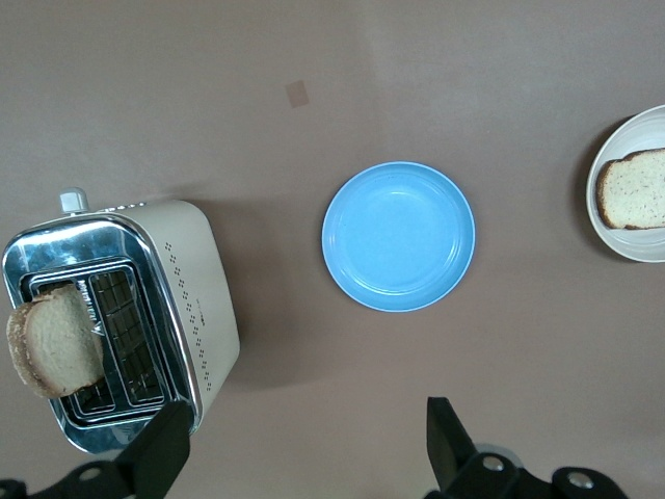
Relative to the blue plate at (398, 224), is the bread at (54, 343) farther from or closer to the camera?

closer

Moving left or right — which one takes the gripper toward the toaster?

left

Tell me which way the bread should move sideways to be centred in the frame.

right

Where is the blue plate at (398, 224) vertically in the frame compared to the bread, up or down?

up

